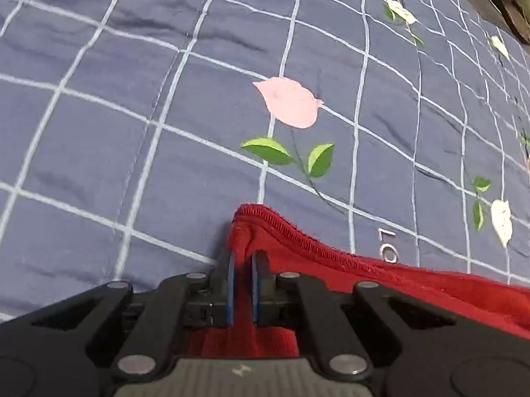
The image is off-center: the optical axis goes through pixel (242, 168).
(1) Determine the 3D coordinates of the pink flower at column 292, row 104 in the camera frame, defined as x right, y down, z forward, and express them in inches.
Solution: (1.3, -1.9, 9.8)
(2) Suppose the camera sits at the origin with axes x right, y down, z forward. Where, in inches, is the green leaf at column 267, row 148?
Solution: (0.6, -0.6, 9.0)
